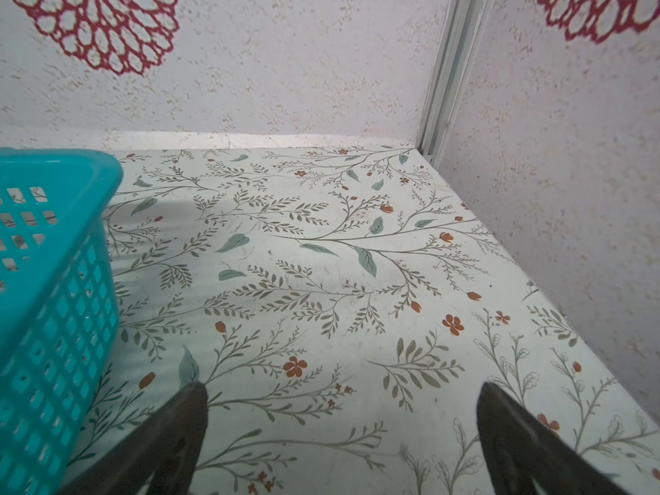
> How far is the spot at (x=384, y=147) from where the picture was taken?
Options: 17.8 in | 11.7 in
17.8 in
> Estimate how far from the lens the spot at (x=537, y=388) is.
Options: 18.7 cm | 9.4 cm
18.7 cm
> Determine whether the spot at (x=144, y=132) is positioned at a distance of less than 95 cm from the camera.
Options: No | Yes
Yes
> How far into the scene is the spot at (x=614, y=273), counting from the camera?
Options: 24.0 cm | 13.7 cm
24.0 cm
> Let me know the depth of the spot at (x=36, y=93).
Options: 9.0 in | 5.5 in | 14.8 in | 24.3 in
14.8 in
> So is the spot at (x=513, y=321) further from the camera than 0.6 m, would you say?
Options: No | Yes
No
